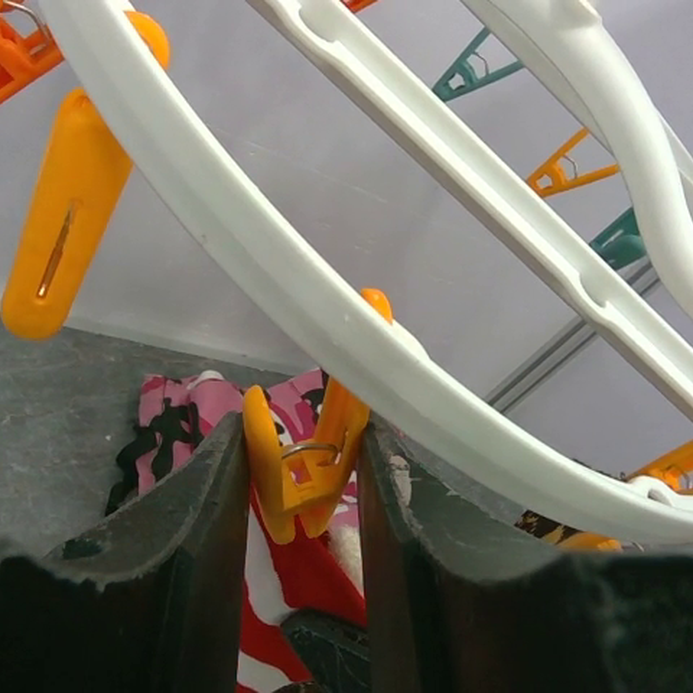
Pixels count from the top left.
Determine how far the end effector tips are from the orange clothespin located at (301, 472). 1.9 cm.
